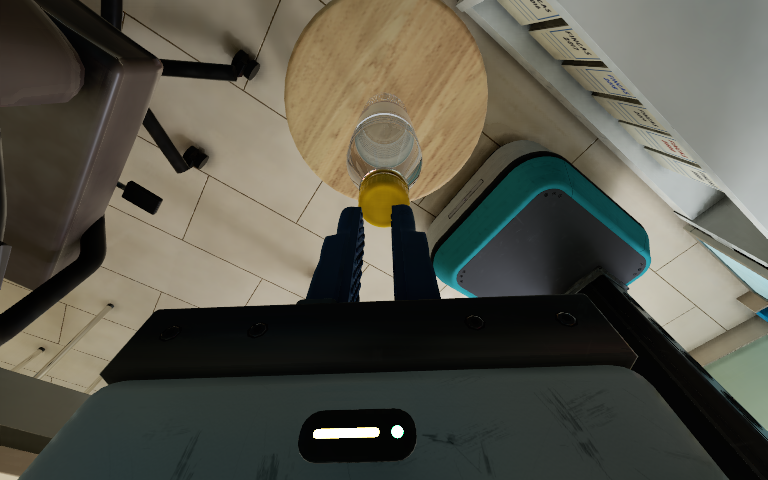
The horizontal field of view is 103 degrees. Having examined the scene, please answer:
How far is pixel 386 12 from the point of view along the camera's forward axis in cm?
37.8

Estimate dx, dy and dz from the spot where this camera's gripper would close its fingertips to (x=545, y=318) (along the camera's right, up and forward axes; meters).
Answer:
(0.041, -0.028, -0.093)

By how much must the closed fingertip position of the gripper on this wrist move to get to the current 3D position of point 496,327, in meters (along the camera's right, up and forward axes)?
(0.029, -0.029, -0.095)

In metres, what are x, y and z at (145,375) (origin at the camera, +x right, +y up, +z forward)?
(-0.049, -0.028, 0.063)

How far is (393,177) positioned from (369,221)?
0.098ft

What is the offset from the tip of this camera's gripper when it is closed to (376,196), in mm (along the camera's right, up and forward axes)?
(-1, 16, 14)

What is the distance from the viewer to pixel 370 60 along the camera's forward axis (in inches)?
16.00

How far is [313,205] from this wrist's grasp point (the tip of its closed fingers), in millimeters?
881

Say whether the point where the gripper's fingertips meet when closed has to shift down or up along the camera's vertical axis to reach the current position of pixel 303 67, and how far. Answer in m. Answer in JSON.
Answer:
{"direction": "up", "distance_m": 0.221}

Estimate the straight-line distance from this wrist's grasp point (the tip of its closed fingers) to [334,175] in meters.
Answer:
0.345

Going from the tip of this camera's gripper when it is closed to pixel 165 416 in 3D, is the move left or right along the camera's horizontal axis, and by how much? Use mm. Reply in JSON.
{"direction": "left", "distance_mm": 35}

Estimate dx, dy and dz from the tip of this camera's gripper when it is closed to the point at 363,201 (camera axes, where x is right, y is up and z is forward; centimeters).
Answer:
(-0.9, 1.3, 1.6)

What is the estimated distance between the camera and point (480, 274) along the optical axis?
0.814m

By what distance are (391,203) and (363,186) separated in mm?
20

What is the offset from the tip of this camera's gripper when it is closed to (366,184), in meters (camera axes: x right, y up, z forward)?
(-0.007, 0.023, 0.017)

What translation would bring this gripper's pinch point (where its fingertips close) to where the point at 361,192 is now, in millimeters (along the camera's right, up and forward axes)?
(-10, 18, 15)

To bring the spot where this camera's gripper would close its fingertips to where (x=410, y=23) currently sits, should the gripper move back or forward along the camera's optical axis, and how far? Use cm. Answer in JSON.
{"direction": "forward", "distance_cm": 22.0}

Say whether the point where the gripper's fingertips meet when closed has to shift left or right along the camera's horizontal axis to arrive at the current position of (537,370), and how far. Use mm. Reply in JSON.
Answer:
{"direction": "right", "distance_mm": 33}

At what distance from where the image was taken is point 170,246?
43.03 inches

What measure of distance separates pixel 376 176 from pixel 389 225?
0.100 feet
